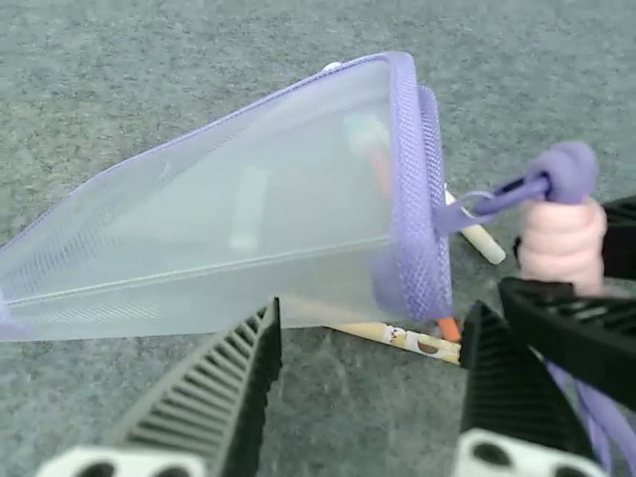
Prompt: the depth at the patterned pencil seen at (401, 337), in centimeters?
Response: 25.5 centimeters.

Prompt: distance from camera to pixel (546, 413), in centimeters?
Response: 8.6 centimeters.

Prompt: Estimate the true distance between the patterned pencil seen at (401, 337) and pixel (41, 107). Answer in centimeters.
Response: 27.8 centimeters.

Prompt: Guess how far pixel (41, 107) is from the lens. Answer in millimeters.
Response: 302 millimeters.

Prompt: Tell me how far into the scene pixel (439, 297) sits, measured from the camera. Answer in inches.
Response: 4.7 inches.

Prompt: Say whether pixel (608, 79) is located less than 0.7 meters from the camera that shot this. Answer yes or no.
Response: Yes.

